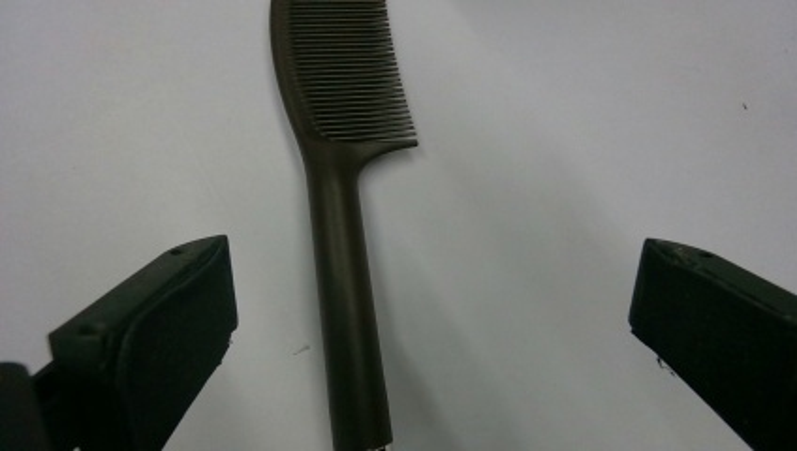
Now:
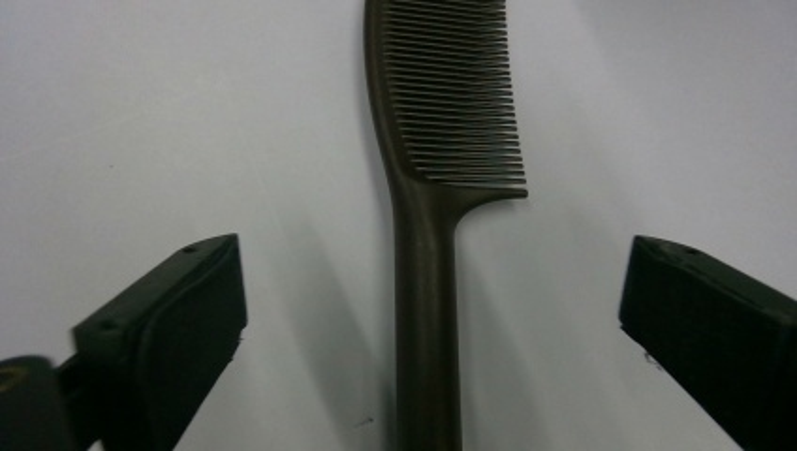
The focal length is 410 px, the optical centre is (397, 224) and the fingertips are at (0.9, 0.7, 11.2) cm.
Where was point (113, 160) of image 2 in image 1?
[76, 162]
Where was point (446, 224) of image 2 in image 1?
[349, 177]
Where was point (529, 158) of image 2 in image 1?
[419, 115]
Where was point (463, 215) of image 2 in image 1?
[363, 167]
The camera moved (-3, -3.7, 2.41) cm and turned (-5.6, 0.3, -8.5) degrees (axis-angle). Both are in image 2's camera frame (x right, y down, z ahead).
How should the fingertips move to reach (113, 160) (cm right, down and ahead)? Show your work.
In image 1: (76, 162)
Lens distortion: small
With the camera's turn undone = (76, 162) rotated by (5.6, -0.3, 8.5) degrees = (80, 71)
Shift in y = 71 - 160 = -89 px
Pixels from centre = 71 - 224 = -153 px
Depth = (focal length * move down - pixels from centre * move ahead) / shift = (410 * (-3.7) - (-153) * 2.41) / (-89) = (-1517 - (-368.73)) / (-89) = -1148.27 / (-89) = 12.9 cm
Right of the camera = (x - centre x) * depth / focal length = (113 - 397) * 12.9 / 410 = -8.9 cm
Down from the camera = (y - centre y) * depth / focal length = (160 - 224) * 12.9 / 410 = -2.0 cm
From the fingertips = (right, down, depth) - fingertips = (-8.9, -2.0, 12.9) - (0.9, 0.7, 11.2) = (-9.8, -2.7, 1.7) cm
Between the fingers? no
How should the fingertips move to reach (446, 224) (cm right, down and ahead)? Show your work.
In image 1: (349, 177)
Lens distortion: small
With the camera's turn undone = (349, 177) rotated by (5.6, -0.3, 8.5) degrees = (357, 129)
Shift in y = 129 - 224 = -95 px
Pixels from centre = 129 - 224 = -95 px
Depth = (focal length * move down - pixels from centre * move ahead) / shift = (410 * (-3.7) - (-95) * 2.41) / (-95) = (-1517 - (-228.95)) / (-95) = -1288.05 / (-95) = 13.6 cm
Right of the camera = (x - centre x) * depth / focal length = (446 - 397) * 13.6 / 410 = 1.6 cm
Down from the camera = (y - centre y) * depth / focal length = (224 - 224) * 13.6 / 410 = 0.0 cm
From the fingertips = (right, down, depth) - fingertips = (1.6, 0.0, 13.6) - (0.9, 0.7, 11.2) = (0.7, -0.7, 2.4) cm
Between the fingers? no
